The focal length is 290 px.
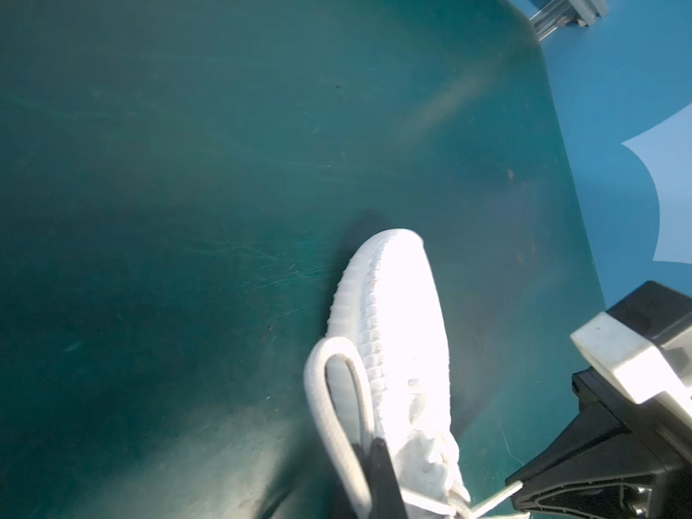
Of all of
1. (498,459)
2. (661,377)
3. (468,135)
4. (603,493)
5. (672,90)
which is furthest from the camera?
(672,90)

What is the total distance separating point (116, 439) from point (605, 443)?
25.4 cm

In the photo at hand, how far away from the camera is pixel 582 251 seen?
0.480m

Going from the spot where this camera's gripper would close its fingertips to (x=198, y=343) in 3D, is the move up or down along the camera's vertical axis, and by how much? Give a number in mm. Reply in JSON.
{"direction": "up", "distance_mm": 21}

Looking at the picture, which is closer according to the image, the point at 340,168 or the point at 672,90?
the point at 340,168

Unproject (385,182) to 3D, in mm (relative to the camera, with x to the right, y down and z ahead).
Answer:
(31, -54, 224)

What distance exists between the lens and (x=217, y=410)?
0.134 metres

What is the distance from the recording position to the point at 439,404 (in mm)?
159

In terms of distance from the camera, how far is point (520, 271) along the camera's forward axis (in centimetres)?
33.0

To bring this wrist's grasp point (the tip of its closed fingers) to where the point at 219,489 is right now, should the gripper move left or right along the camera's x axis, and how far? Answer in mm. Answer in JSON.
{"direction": "left", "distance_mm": 61}

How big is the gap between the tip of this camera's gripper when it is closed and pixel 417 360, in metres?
0.078

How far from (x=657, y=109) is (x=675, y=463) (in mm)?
571

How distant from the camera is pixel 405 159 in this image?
0.243 m

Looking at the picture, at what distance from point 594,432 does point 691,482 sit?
4.3 centimetres

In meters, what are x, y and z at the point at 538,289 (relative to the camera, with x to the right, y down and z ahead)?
(0.244, 0.036, 0.351)

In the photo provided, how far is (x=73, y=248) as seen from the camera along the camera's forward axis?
119 millimetres

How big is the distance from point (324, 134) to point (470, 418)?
23.8 centimetres

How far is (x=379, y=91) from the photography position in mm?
240

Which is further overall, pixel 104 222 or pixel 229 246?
pixel 229 246

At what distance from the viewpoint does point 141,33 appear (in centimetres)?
14.8

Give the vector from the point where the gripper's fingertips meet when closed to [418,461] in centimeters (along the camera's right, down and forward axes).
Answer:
(3.0, 3.6, 4.4)

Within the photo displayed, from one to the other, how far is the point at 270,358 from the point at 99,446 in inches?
2.72

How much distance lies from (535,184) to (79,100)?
0.466 m

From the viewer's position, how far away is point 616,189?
0.510m

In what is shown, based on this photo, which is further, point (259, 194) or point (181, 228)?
point (259, 194)

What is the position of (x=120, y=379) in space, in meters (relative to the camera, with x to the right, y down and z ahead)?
(-0.088, 0.044, 0.118)

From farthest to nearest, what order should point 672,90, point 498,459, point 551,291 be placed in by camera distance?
point 672,90, point 551,291, point 498,459
